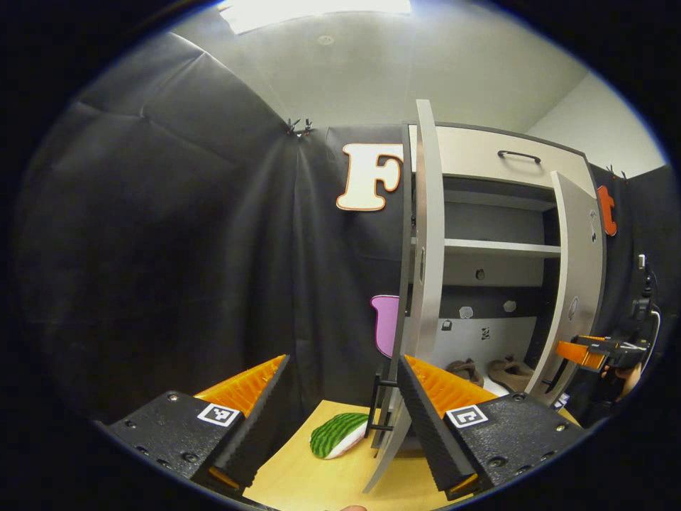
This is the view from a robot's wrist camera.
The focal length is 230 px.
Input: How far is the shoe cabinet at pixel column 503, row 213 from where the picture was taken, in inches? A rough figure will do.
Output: 23 inches.
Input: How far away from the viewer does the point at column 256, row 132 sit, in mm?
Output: 474 millimeters.
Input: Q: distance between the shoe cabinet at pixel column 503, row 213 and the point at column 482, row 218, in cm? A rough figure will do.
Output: 8 centimeters.
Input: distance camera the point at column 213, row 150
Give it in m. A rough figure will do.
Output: 0.35 meters.
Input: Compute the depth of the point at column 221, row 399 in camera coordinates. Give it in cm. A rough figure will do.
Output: 8 centimeters.
